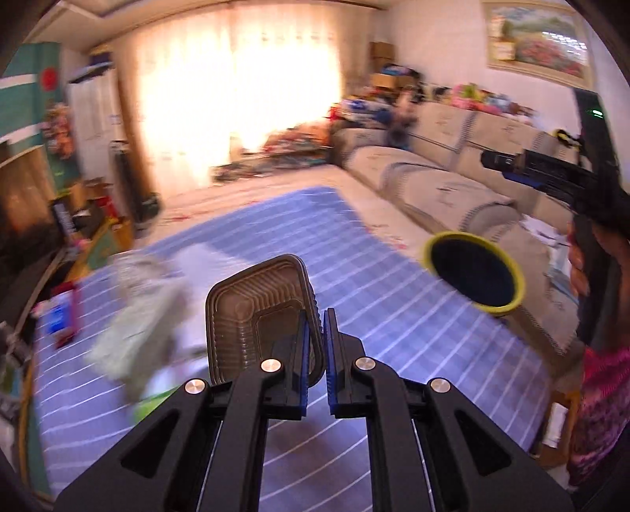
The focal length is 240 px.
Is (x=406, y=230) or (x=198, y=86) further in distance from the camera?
(x=198, y=86)

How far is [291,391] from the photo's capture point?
0.06 m

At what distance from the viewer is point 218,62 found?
1785 mm

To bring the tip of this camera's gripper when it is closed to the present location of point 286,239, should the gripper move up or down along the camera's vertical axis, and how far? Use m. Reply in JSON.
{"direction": "up", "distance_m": 0.068}

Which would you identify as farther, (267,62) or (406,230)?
(267,62)

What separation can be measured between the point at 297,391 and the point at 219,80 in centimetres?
286.4

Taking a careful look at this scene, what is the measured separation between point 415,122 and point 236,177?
190.6 centimetres

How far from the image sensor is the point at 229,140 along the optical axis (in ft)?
7.75

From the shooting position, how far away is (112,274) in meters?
0.33

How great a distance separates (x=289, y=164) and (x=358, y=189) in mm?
911

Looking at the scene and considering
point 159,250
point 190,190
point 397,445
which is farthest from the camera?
point 190,190

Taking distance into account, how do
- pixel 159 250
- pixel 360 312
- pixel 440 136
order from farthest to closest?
1. pixel 440 136
2. pixel 159 250
3. pixel 360 312

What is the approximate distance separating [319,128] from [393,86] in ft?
3.35

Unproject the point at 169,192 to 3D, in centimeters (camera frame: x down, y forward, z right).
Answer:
(-77.3, 237.6, -166.1)

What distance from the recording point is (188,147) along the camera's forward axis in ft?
7.27

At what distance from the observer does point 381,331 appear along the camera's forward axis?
0.25m

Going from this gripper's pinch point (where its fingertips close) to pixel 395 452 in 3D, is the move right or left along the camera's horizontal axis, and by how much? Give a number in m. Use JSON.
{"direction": "right", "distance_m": 0.017}

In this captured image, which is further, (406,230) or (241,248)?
(406,230)

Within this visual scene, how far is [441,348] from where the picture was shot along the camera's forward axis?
226 mm

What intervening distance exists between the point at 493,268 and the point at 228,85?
2771mm

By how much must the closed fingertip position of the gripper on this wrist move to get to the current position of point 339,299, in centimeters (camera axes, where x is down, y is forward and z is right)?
(1.4, 16.0, 3.2)

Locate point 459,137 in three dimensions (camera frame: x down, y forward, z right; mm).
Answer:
(-965, 1483, 1159)

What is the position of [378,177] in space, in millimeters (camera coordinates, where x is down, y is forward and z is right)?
(-608, 1686, 489)

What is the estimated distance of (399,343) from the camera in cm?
23.8

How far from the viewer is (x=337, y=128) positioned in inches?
88.32

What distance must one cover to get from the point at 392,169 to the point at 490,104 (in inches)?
41.46

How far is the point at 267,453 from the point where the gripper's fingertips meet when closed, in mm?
136
